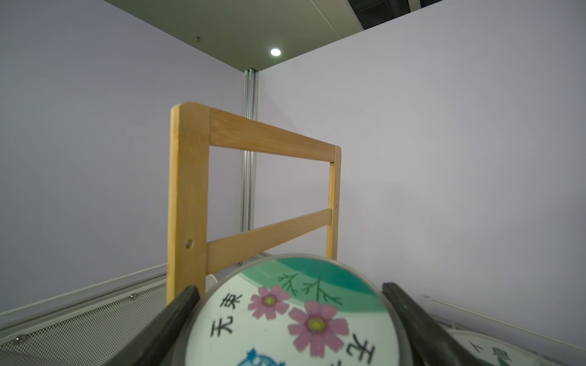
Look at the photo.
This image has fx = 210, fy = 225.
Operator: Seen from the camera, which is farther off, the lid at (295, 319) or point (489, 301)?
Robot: point (489, 301)
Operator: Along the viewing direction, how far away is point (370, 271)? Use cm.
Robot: 44.9
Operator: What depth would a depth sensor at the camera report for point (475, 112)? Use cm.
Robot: 34.4
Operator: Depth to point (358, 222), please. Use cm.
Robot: 46.2
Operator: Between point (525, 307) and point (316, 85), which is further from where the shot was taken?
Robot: point (316, 85)
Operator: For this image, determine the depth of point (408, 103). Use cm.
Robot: 40.2
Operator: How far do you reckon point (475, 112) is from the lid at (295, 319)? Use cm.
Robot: 43.7
